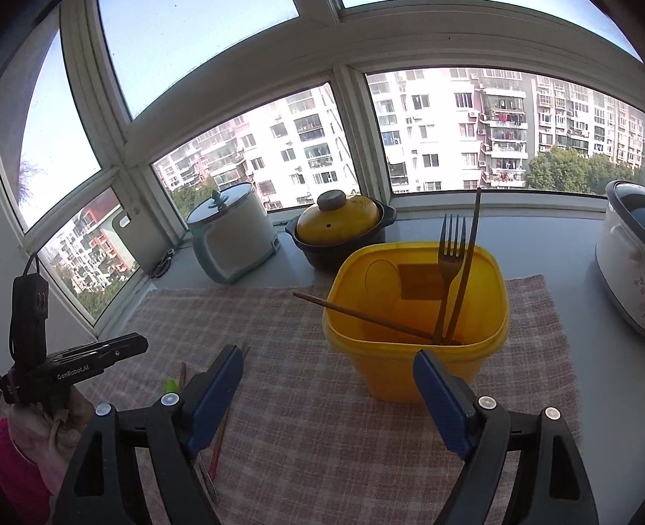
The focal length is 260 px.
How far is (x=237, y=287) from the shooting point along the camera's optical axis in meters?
0.506

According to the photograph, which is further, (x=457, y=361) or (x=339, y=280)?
(x=339, y=280)

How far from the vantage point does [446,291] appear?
0.739 feet

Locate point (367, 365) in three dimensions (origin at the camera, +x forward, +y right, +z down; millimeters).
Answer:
(184, 34, 78)

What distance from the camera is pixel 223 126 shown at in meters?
0.549

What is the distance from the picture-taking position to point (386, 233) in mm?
508

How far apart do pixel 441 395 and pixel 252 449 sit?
10.84 inches

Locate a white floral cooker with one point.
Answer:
[633,272]

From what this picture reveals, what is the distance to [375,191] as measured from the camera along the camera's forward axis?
529mm

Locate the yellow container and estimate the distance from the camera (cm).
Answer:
(389,369), 17.5 cm

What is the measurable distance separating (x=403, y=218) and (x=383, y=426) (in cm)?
42.0

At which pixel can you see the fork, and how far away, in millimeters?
[449,272], 216 millimeters

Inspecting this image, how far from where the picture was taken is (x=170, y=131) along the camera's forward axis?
0.520 metres

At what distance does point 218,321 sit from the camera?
1.451ft

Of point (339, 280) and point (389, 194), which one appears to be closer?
point (339, 280)

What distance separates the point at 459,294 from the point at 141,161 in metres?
0.879

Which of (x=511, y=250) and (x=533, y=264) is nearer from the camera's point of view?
(x=533, y=264)

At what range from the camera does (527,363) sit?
21.5 centimetres

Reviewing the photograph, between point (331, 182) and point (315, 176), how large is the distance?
0.137 feet

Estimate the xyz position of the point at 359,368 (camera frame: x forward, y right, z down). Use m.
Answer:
(0.200, 0.031, 0.088)
